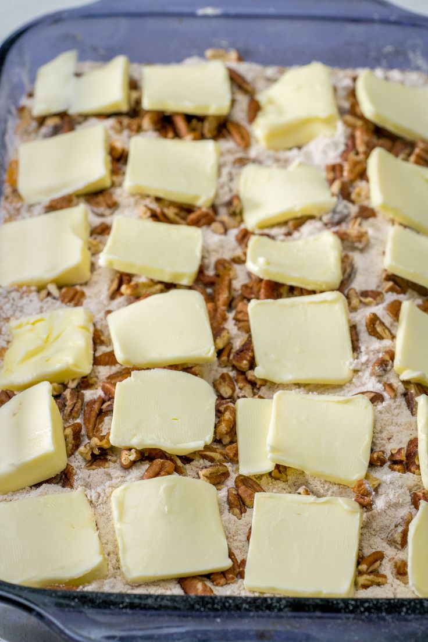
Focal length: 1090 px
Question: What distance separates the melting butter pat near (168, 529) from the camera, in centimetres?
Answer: approximately 34 cm

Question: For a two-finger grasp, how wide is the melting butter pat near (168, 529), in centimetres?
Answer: approximately 3 cm

